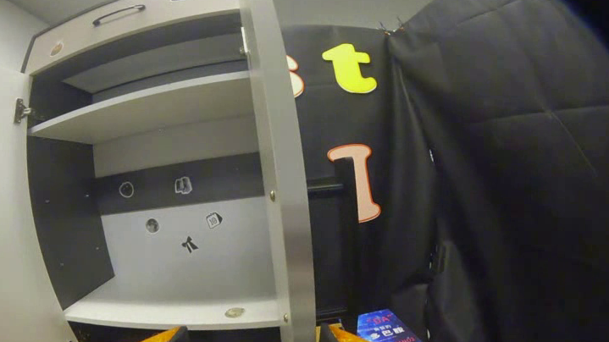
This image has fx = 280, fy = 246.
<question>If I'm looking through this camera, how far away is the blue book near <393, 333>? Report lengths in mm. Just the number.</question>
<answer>570</answer>
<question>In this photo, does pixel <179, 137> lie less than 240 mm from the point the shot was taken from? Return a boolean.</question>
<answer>False</answer>
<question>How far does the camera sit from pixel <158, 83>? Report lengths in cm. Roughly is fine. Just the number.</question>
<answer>58</answer>
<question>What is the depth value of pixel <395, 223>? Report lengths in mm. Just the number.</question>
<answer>980</answer>
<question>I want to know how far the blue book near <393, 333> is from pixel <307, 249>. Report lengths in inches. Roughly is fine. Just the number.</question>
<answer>26</answer>
